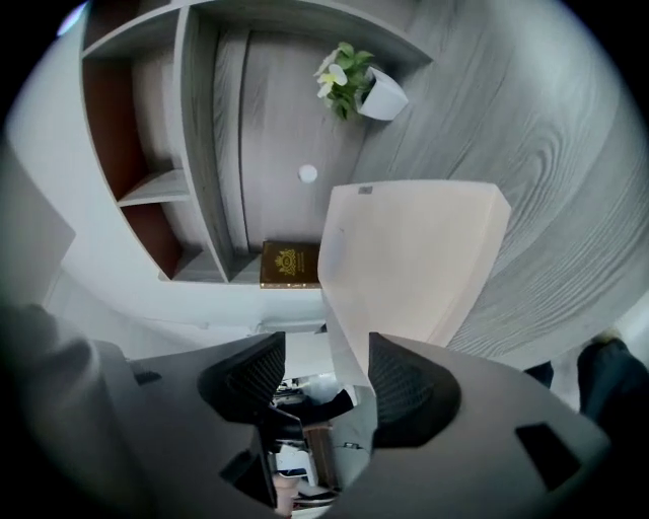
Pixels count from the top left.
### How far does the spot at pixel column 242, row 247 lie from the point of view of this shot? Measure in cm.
49.2

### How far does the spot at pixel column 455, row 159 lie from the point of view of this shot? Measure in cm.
12.4

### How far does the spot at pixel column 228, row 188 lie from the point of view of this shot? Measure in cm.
32.1

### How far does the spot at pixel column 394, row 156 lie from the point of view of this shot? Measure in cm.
21.8

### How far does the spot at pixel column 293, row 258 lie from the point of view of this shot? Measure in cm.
49.3

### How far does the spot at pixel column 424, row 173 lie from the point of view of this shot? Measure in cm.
17.1

